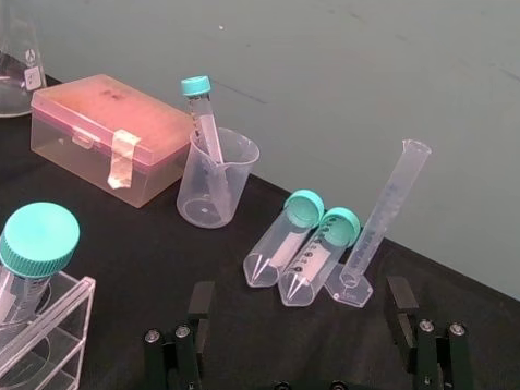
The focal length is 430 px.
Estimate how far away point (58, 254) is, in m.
0.132
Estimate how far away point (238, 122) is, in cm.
74.5
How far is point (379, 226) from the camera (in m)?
0.314
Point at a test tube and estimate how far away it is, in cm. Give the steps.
Pixel: (282, 240)
Edges: (268, 229), (297, 249)
Size in the image = √((297 - 268)² + (249 - 229)²) = 35 px
Actual size ≈ 2.9 cm
Depth = focal length × actual size / size in the image = 430 × 2.9 / 35 = 35.6 cm
